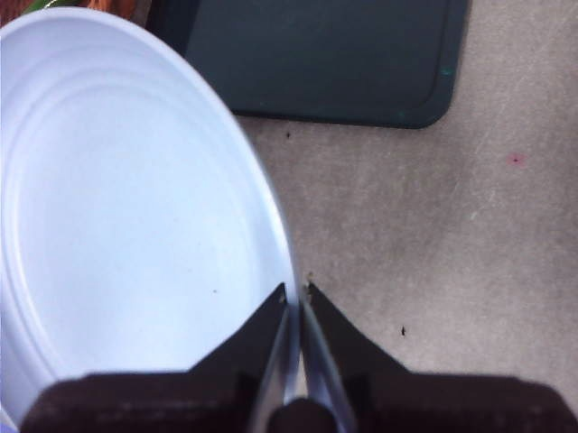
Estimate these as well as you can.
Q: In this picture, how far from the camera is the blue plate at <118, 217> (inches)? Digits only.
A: 7.0
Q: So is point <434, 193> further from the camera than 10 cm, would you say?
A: yes
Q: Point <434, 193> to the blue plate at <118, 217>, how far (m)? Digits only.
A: 0.201
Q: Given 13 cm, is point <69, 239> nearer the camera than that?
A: no
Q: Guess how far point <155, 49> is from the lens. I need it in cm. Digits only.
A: 13.6
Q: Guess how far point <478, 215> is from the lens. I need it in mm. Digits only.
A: 269
